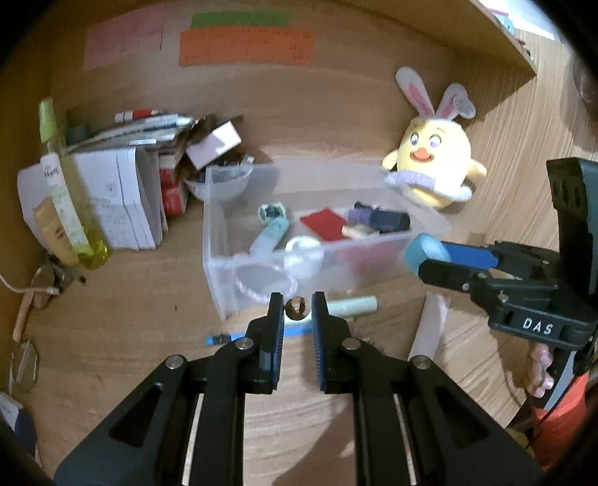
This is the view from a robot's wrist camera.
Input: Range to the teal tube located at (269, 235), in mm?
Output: approximately 266 millimeters
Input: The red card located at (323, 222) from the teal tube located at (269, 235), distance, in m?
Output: approximately 0.084 meters
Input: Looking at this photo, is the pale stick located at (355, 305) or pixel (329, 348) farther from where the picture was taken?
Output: the pale stick located at (355, 305)
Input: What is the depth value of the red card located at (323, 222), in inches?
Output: approximately 12.3 inches
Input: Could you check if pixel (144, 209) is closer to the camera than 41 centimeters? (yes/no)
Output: yes
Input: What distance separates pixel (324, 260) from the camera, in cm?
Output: approximately 18.6 centimeters
